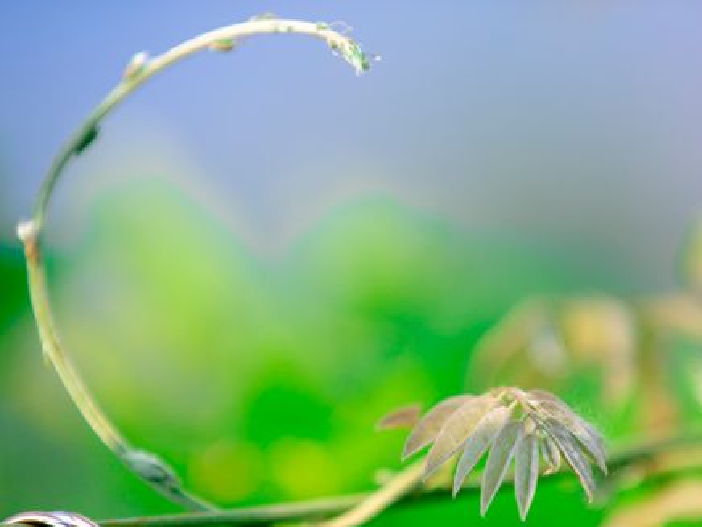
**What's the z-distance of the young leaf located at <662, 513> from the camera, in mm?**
353

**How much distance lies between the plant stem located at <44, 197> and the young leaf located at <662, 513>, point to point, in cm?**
15.2

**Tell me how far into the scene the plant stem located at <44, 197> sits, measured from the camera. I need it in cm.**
25.2

